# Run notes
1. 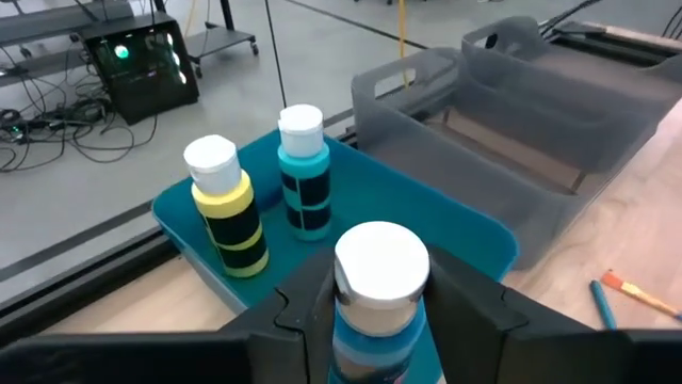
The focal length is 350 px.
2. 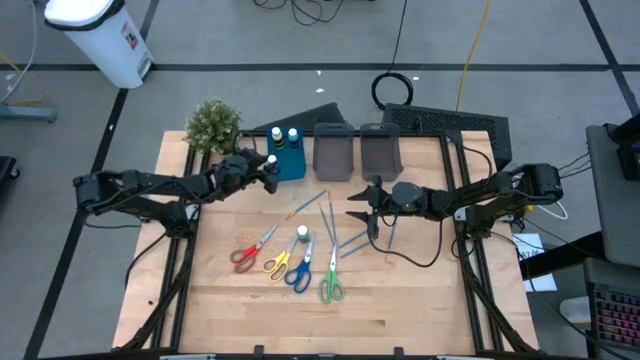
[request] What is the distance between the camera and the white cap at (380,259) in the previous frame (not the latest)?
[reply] roughly 9.2 centimeters
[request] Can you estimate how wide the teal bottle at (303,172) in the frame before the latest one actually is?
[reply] roughly 3.1 centimeters
